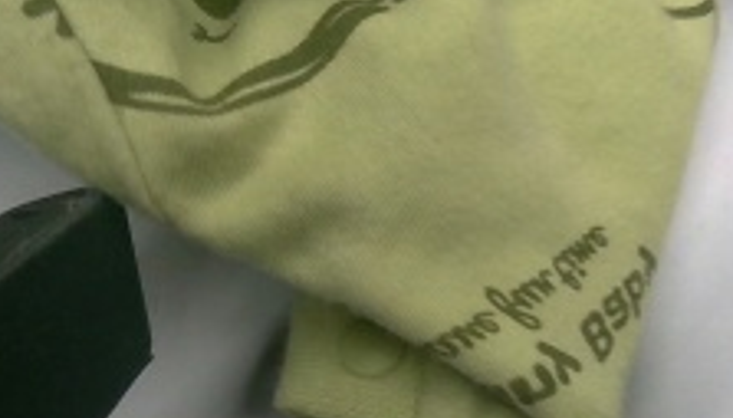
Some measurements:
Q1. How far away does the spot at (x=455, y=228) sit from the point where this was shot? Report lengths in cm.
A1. ~8.7 centimetres

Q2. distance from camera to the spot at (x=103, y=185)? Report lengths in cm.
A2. ~8.0 centimetres

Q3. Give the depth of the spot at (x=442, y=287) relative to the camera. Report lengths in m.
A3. ~0.085 metres

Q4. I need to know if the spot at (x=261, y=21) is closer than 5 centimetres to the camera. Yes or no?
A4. No

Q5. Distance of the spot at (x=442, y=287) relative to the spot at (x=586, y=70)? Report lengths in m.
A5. ~0.041 metres

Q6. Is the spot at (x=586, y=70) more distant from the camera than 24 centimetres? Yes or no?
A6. No

